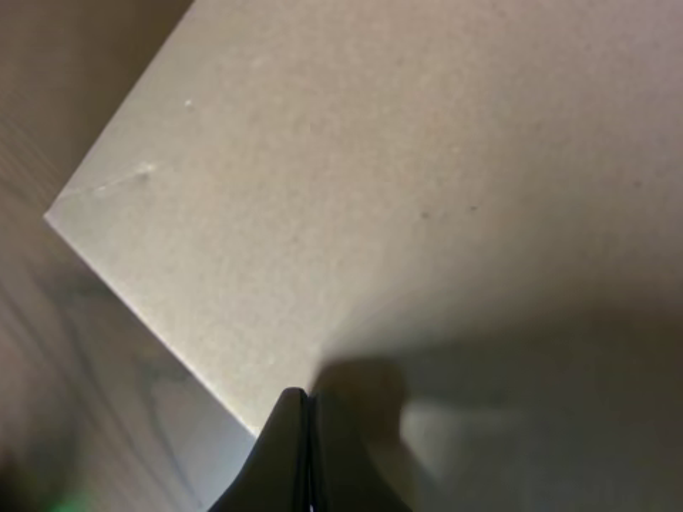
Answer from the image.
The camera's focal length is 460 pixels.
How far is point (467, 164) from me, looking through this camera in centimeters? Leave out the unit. 9.3
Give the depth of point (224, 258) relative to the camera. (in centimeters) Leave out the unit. 10.5
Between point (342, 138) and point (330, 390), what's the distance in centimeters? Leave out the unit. 5.3
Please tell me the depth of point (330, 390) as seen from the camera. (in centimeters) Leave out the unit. 9.5
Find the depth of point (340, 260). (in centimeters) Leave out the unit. 9.7
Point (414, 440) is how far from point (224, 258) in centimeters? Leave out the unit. 5.6
